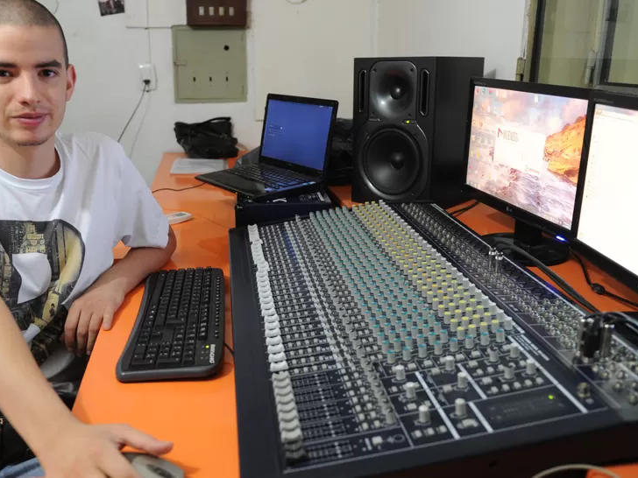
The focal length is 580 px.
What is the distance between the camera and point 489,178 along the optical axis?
136cm

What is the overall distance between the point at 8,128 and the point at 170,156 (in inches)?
59.9

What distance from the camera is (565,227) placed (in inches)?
43.9

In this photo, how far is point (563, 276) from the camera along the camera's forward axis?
1.17 m

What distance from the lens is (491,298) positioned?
0.91 m

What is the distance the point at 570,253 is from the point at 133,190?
0.99 metres

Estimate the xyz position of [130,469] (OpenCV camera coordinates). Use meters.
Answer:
(-0.21, 0.25, 0.63)

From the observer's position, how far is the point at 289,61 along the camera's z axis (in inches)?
102

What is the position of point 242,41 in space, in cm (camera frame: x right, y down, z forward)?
(-34, -87, 255)

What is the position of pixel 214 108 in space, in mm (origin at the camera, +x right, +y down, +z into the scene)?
(-475, -591, 2634)

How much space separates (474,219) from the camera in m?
1.54

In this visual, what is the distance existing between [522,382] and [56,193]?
96 cm

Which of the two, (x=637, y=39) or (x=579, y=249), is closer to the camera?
(x=579, y=249)

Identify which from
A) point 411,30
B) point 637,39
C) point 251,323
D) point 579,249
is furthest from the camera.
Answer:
point 411,30

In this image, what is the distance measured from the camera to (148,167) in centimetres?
268

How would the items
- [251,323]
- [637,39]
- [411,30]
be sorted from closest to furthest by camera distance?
[251,323] → [637,39] → [411,30]

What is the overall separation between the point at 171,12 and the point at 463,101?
4.83 ft

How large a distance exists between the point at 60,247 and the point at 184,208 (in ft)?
2.04

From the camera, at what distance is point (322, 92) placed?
267 cm

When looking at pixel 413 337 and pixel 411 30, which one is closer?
pixel 413 337

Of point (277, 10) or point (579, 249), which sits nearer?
point (579, 249)

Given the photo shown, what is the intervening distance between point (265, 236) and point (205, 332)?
1.31ft

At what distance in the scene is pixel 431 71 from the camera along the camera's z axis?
1.52 metres
